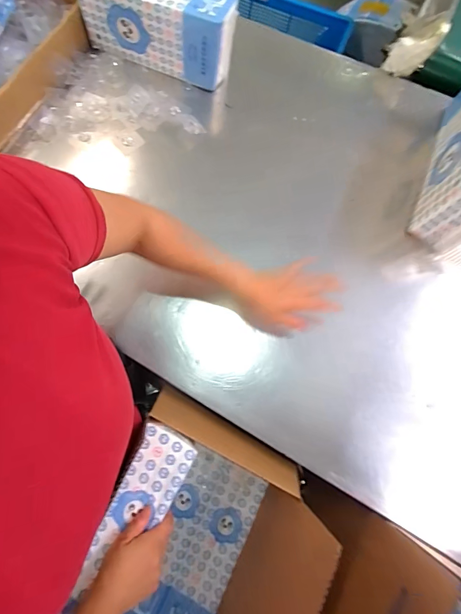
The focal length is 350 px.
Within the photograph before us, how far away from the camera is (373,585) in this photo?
0.550 m

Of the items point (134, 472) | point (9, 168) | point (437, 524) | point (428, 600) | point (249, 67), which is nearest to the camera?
point (9, 168)

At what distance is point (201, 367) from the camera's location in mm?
609

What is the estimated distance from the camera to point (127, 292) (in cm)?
61.4

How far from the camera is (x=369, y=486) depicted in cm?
60.4

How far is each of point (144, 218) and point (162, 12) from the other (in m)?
0.459

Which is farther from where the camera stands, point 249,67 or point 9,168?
point 249,67

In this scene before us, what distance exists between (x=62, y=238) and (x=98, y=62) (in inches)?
26.93

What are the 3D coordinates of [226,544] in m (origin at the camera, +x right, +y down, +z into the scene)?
(-0.023, 0.413, 0.704)

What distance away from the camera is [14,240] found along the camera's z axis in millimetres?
199

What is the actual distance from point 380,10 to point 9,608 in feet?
5.991

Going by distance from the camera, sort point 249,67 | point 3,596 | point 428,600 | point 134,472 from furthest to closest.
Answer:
point 249,67, point 134,472, point 428,600, point 3,596

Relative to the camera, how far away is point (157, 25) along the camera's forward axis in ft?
1.903

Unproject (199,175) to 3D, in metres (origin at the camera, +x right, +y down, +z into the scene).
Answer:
(-0.076, -0.286, 0.689)

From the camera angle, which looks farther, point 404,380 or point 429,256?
point 429,256

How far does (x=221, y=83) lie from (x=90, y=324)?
65.8 cm

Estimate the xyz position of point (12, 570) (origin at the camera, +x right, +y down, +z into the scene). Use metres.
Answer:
(-0.149, 0.170, 0.240)

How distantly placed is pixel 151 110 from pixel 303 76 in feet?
1.083

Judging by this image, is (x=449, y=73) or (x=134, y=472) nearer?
(x=134, y=472)

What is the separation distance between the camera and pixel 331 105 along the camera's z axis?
843 millimetres

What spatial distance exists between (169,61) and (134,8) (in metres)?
0.117

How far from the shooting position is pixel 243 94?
70.3 cm

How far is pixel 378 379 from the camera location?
63.7cm
